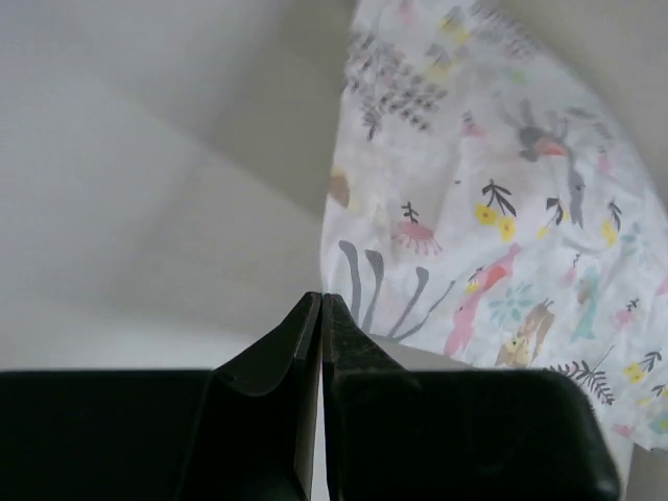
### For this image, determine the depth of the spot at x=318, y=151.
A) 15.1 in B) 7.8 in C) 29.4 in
A) 15.1 in

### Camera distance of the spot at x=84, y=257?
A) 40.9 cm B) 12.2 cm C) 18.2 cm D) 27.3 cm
D) 27.3 cm

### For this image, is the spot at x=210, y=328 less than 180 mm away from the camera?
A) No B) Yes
A) No

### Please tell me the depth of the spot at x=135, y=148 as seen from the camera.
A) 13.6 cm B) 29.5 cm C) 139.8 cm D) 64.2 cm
B) 29.5 cm

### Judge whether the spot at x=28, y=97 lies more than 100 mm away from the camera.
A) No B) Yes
B) Yes

